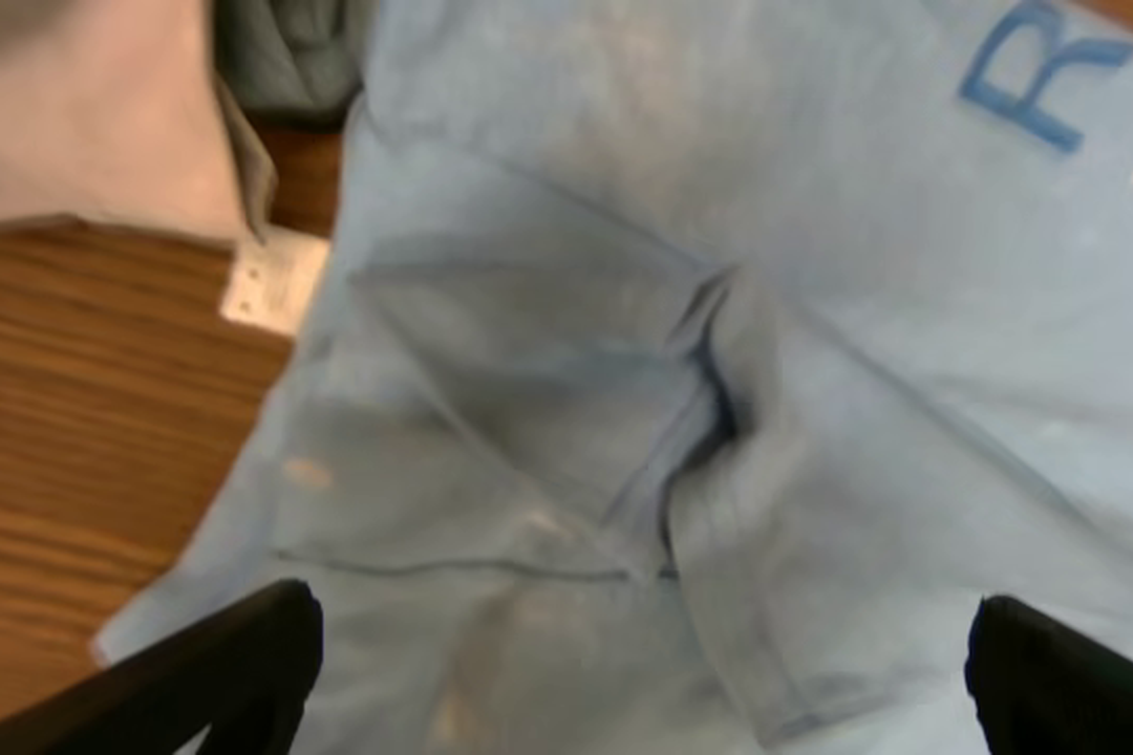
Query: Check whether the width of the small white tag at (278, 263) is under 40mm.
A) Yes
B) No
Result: A
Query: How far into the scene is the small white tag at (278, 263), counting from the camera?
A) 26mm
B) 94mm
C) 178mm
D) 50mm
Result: C
